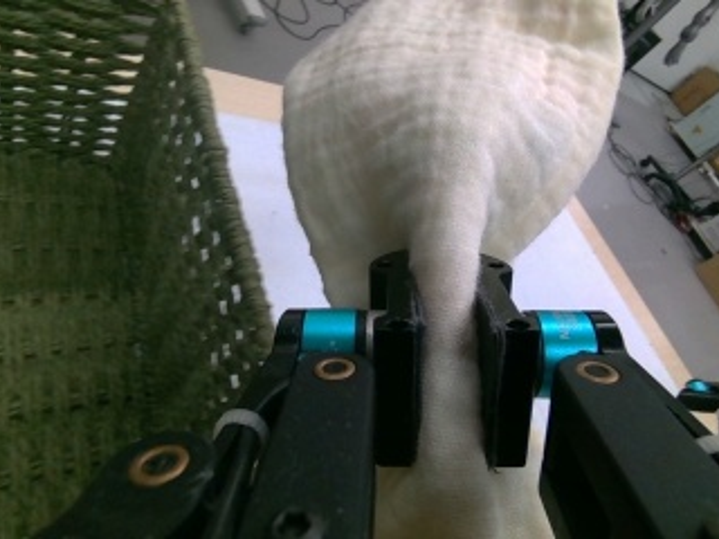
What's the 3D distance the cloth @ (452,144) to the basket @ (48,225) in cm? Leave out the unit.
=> 22.5
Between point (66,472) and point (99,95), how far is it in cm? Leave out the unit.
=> 17.4
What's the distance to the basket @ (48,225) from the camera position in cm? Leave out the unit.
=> 24.7
